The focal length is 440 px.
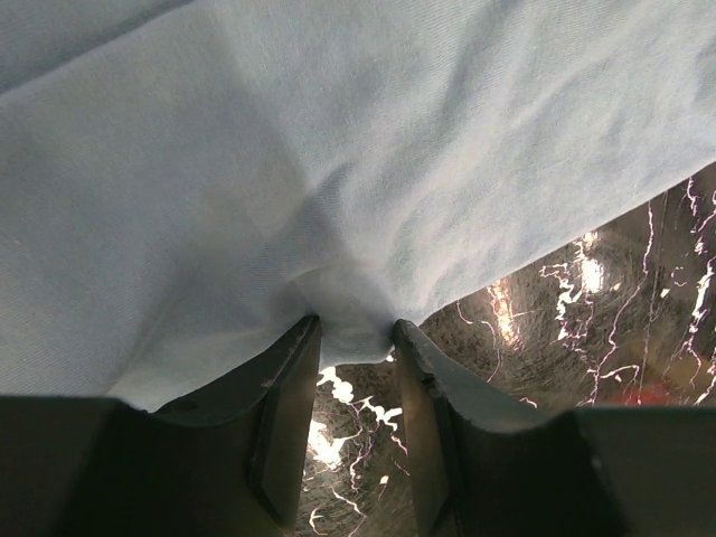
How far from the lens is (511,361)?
0.217m

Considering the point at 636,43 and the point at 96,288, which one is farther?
the point at 636,43

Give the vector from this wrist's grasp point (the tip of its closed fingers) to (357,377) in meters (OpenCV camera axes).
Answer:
(0.001, 0.023, 0.027)

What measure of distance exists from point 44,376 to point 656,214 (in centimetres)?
24.9

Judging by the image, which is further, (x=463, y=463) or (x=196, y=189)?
(x=196, y=189)

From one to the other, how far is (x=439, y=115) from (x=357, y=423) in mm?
131

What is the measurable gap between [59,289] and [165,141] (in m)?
0.047

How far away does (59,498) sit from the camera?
3.1 cm

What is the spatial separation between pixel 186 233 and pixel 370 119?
0.192 feet

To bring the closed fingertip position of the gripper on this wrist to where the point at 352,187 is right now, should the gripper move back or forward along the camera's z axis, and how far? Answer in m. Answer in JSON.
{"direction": "back", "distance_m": 0.022}

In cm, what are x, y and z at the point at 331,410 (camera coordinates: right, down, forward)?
(-1.2, 5.7, 18.0)

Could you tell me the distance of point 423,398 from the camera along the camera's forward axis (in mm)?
95

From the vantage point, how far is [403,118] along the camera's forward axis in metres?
0.123

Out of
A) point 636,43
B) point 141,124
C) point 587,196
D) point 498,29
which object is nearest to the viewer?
point 141,124

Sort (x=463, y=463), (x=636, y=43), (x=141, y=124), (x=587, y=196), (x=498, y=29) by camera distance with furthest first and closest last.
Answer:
(x=587, y=196) → (x=636, y=43) → (x=498, y=29) → (x=141, y=124) → (x=463, y=463)

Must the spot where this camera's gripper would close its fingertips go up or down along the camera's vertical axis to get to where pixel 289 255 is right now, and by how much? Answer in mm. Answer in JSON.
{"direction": "up", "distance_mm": 24}

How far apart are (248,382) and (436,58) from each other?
0.318 ft

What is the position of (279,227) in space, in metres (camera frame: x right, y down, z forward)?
(-0.023, -0.013, 0.127)

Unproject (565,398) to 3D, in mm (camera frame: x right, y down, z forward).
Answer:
(124, 76, 262)

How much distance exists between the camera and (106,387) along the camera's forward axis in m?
0.130

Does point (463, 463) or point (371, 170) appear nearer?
point (463, 463)

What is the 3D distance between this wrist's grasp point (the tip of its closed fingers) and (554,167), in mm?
92

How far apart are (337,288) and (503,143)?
7.3 cm

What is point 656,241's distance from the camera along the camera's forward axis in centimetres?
21.6

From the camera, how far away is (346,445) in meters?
0.195

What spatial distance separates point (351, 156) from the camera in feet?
0.403

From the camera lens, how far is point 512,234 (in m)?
0.166
